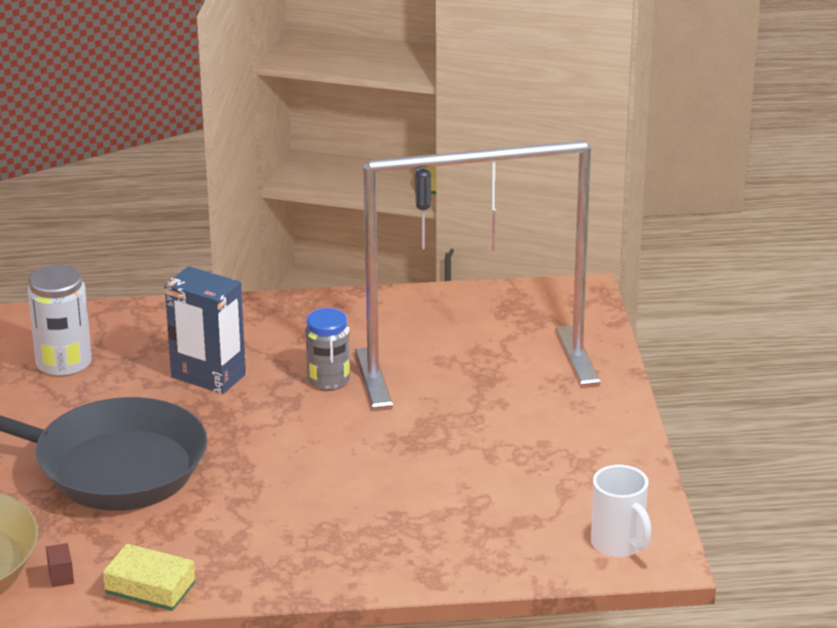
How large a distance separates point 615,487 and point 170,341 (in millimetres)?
735

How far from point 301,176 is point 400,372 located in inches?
31.49

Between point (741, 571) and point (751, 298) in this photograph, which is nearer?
point (741, 571)

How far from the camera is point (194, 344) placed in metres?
3.315

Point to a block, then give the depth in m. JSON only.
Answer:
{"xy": [59, 564], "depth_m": 2.930}

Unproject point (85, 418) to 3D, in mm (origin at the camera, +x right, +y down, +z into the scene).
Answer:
(-479, 150, 3231)

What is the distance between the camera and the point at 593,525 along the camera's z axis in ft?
9.850

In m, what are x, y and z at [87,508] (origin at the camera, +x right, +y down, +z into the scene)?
(-0.456, 0.267, 3.095)

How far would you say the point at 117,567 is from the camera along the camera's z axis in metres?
2.922

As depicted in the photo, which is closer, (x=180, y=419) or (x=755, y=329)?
(x=180, y=419)

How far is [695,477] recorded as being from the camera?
455.2 centimetres

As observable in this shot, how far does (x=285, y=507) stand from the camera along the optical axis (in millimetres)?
3095

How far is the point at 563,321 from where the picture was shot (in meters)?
3.508

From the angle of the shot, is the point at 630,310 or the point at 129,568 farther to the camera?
the point at 630,310

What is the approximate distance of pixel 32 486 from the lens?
10.301ft

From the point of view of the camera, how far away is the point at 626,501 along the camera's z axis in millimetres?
2950

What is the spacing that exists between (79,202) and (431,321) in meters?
2.236

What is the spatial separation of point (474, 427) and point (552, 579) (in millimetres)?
366
